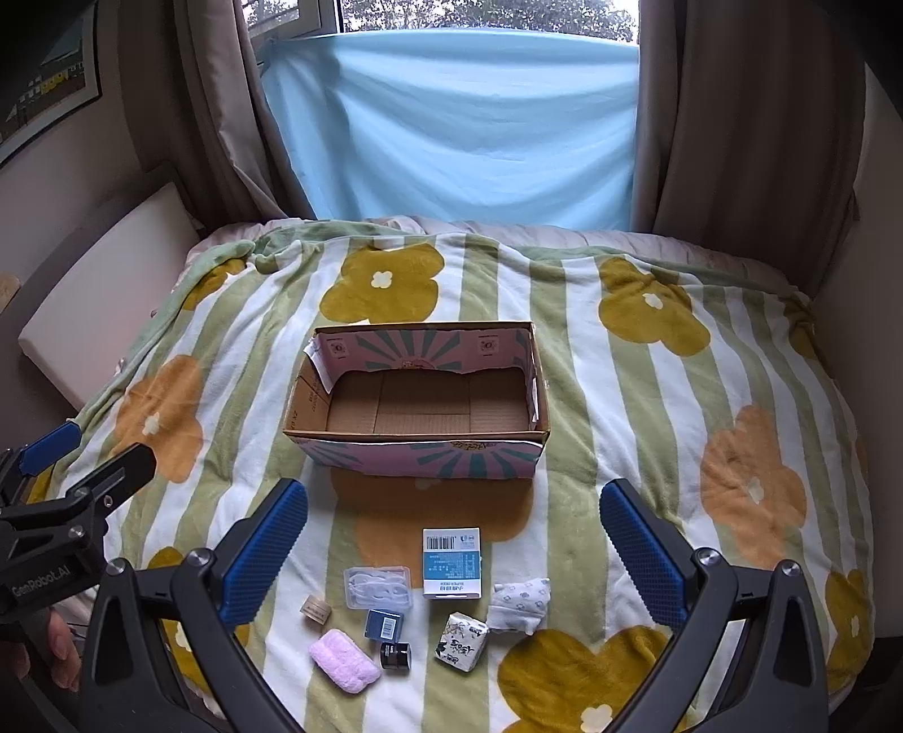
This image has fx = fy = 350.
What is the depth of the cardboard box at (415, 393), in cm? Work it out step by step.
Physical span ≈ 20.0 cm
Opposite edges: (415, 323), (415, 476)
Span in pixels = 476 − 323 = 153 px
Depth = focal length × physical span / span in pixels = 350 × 20.0 / 153 = 45.8 cm
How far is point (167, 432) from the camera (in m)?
0.451
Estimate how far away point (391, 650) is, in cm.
28.8
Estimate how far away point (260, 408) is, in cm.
48.7
